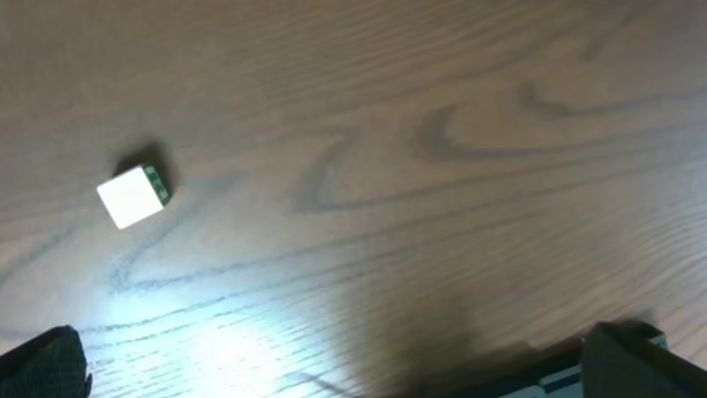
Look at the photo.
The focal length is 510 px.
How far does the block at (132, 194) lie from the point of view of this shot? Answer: Somewhere near 312 mm.
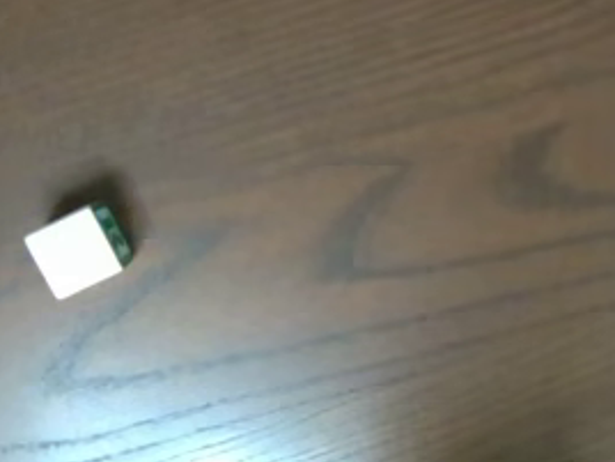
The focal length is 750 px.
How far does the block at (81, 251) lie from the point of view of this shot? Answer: Somewhere near 307 mm.
